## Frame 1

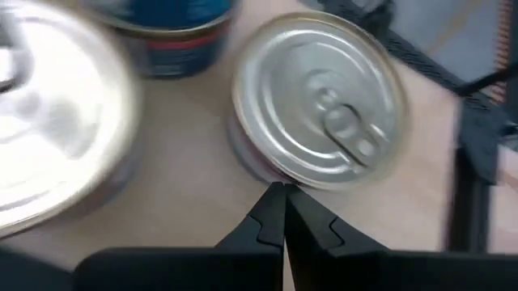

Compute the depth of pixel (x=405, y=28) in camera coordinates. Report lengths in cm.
25.4 centimetres.

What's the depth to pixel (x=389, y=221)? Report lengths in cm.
15.4 centimetres.

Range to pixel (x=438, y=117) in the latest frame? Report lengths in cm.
18.8 centimetres.

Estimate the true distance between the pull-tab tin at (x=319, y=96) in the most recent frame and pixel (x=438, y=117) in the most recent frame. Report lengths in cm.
12.7 centimetres.

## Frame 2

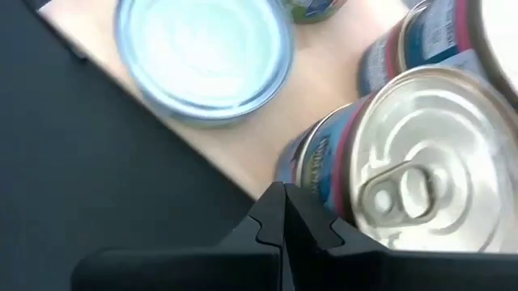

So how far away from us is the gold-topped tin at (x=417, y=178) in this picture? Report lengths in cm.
9.2 centimetres.

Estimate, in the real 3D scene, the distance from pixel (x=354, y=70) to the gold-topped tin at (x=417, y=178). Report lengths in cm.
11.7 centimetres.

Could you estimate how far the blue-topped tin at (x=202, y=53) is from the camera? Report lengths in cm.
12.6 centimetres.

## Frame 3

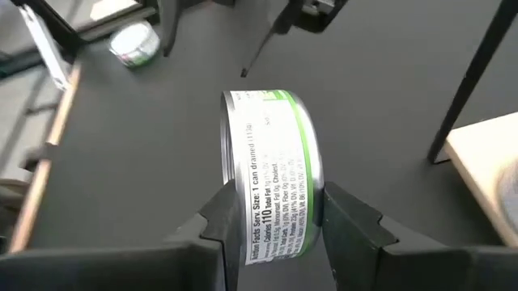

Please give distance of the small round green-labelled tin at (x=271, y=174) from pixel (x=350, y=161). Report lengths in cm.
20.2 centimetres.

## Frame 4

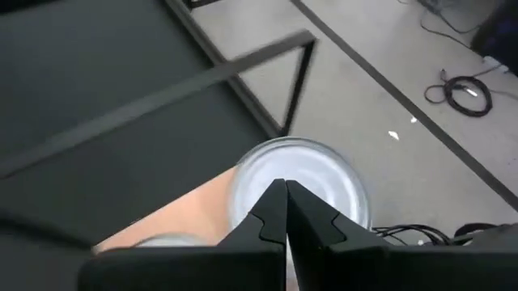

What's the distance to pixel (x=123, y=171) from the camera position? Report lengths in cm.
29.8 centimetres.

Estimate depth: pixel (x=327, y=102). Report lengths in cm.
145.2 centimetres.

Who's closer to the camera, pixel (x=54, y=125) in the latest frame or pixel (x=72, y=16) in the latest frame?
Pixel (x=54, y=125) in the latest frame.

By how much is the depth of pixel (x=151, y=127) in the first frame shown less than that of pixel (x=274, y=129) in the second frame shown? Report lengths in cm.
3.2 centimetres.

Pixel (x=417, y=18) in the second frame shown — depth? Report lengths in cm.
13.8 centimetres.

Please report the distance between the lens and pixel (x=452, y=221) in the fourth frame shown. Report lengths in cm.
118.1 centimetres.

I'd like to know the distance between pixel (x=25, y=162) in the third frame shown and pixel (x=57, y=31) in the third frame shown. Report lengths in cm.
27.1 centimetres.

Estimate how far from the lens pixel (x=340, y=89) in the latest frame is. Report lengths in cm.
150.8 centimetres.

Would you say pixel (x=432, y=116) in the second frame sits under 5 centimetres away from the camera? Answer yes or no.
No.

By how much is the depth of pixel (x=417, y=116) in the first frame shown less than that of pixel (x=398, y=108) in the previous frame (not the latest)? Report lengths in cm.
10.7 centimetres.

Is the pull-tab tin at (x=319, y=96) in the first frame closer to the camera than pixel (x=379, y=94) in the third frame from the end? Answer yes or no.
No.

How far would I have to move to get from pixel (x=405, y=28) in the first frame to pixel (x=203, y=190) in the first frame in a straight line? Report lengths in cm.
25.1 centimetres.

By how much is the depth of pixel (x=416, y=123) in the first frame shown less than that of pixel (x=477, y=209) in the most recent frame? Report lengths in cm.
103.8 centimetres.

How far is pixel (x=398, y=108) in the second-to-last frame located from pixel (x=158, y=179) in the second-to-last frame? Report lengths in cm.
29.9 centimetres.

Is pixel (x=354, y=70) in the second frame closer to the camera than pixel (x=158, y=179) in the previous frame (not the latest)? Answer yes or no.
Yes.

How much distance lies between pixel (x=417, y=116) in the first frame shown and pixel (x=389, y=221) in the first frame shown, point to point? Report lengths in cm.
7.9 centimetres.

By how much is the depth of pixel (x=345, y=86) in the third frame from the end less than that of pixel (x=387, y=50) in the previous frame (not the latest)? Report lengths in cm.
15.1 centimetres.

